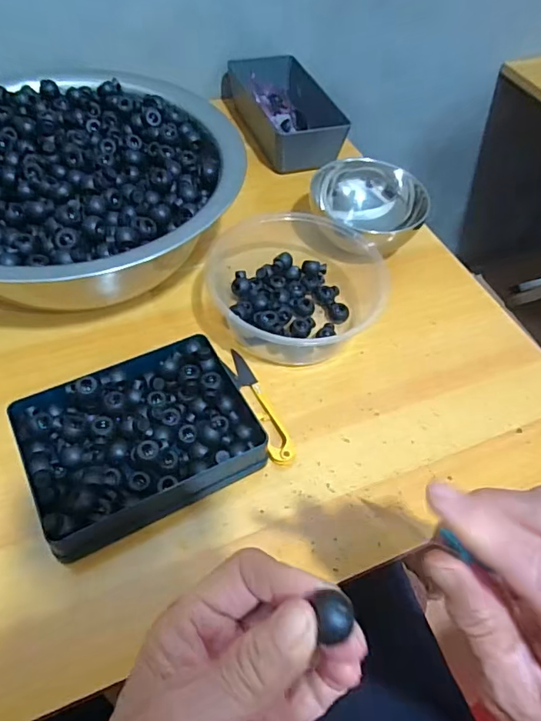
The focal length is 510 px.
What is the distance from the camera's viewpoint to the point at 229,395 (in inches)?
14.45

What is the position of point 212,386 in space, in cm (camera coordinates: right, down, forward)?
(-4.2, 1.9, 36.5)

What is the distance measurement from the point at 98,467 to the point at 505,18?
848mm

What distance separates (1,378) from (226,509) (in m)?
0.20

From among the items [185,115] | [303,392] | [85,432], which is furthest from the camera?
[185,115]

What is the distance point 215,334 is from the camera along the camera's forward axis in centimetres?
42.8

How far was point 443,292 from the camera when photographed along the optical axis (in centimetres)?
47.4

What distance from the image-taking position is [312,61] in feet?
2.23

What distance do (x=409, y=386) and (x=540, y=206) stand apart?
904 millimetres

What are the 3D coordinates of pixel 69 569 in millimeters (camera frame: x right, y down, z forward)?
(-121, 125, 305)

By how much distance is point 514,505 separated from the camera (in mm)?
198

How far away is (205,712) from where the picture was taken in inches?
6.70

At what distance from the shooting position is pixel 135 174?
430mm

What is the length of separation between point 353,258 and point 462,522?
0.34 meters

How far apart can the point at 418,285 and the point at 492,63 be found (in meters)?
0.55

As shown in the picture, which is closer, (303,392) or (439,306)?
(303,392)

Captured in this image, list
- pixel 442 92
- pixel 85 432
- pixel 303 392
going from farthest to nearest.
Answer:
pixel 442 92
pixel 303 392
pixel 85 432

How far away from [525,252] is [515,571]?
1.13 meters

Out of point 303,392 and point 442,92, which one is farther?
point 442,92

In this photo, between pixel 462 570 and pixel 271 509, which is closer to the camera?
pixel 462 570

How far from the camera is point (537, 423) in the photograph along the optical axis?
1.293 ft

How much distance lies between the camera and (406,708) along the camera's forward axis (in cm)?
35.5

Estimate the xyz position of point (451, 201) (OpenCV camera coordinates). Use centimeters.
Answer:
(34.9, -30.6, 97.9)
